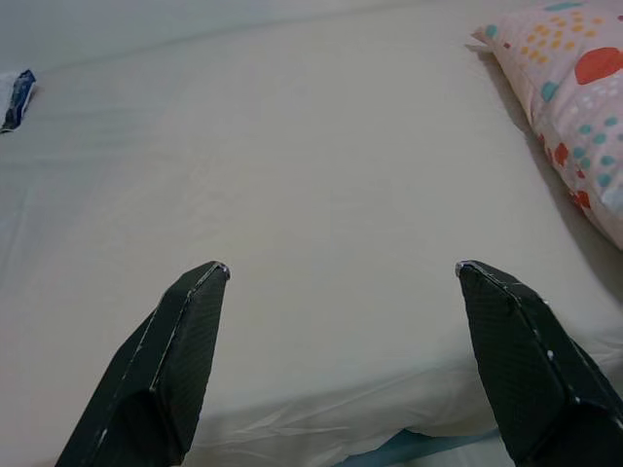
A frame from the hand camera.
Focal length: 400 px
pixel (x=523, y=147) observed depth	22 in
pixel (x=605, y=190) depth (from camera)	16 in
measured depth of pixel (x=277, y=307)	17 in
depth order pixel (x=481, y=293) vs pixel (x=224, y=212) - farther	pixel (x=224, y=212)
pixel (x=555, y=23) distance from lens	23 in
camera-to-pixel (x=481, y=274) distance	4 in
